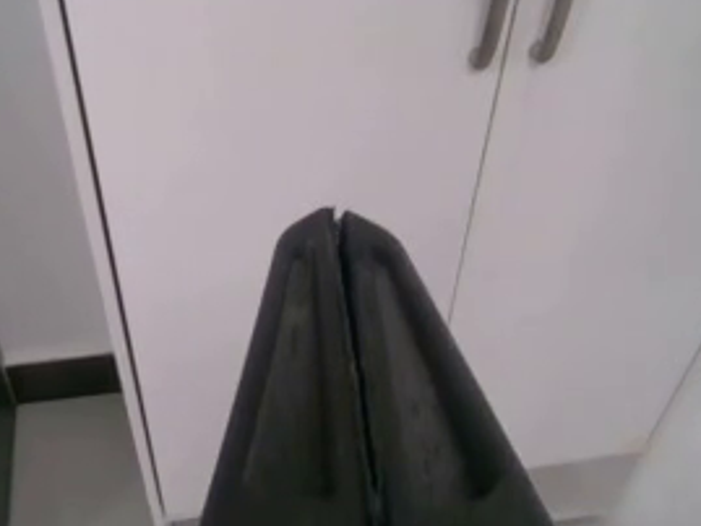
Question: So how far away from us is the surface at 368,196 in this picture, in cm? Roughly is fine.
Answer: roughly 56 centimeters

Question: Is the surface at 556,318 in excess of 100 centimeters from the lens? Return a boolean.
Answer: false

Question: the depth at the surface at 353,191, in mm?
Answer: roughly 553 millimeters

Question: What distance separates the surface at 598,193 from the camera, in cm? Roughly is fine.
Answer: roughly 61 centimeters

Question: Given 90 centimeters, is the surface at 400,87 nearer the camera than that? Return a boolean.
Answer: true

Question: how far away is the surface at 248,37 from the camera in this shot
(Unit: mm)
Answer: roughly 454 millimeters

